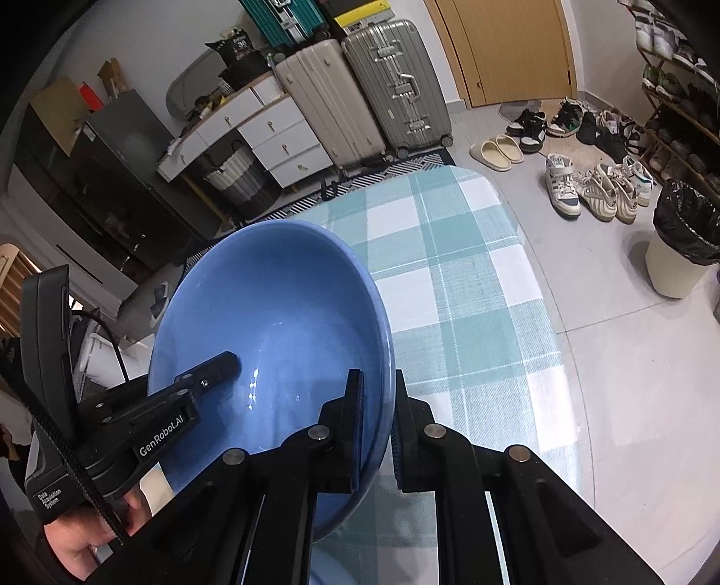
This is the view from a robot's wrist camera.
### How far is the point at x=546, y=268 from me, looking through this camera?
72.4 cm

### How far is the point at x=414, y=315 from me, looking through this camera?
29.7 cm

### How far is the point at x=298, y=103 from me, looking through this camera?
101.2 cm

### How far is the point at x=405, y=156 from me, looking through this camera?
127.4 cm

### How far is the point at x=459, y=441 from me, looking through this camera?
7.2 cm

